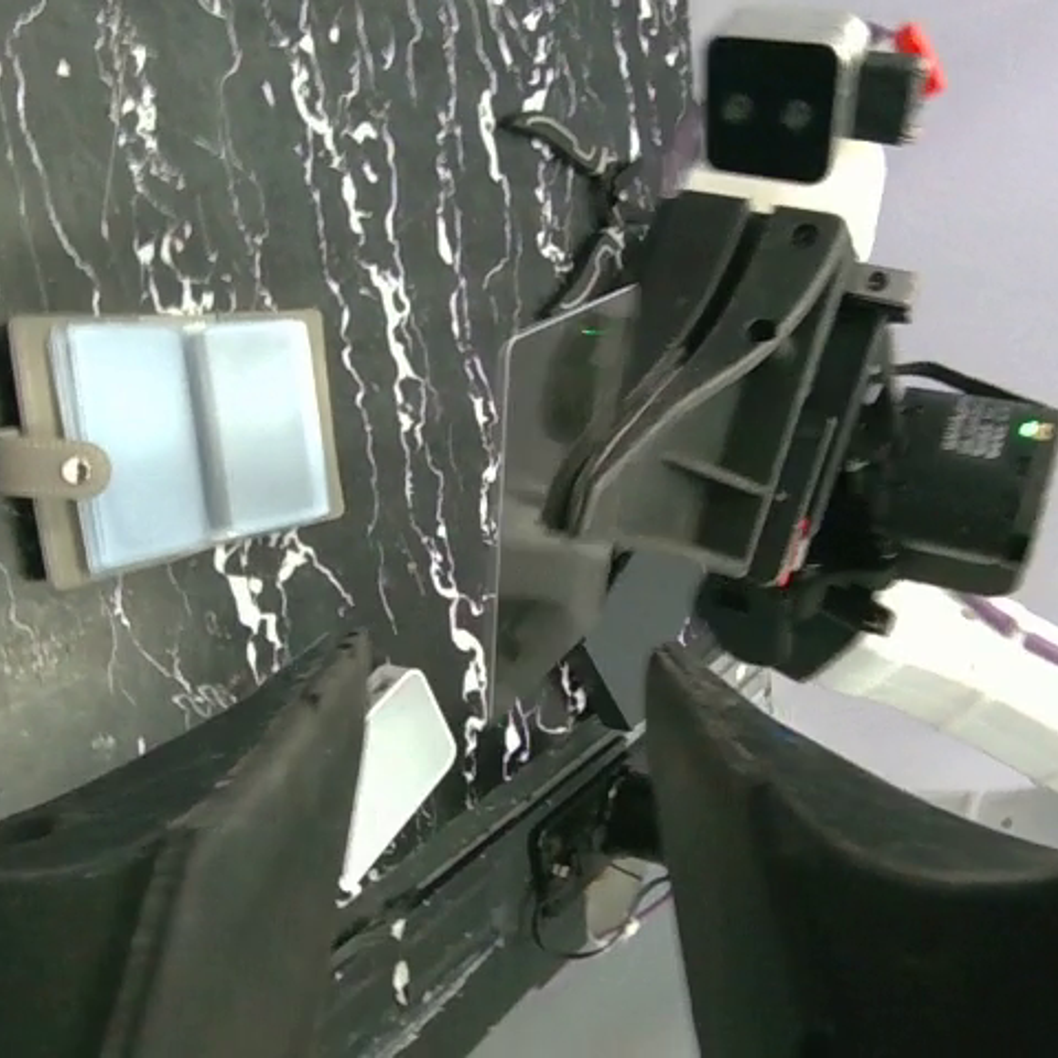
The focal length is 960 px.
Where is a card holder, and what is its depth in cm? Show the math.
Position in the image: (166, 457)
Edge pixels: (148, 318), (175, 559)
Apparent size = sqrt((175 - 148)^2 + (559 - 318)^2) = 243 px
Actual size: about 10.0 cm
Distance from the camera = focal length * actual size / apparent size = 960 * 10.0 / 243 = 39.5 cm
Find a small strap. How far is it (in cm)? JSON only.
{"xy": [49, 468], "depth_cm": 34.0}
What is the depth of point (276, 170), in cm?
45.6
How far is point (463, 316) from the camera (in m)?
0.569
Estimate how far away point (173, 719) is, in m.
0.425
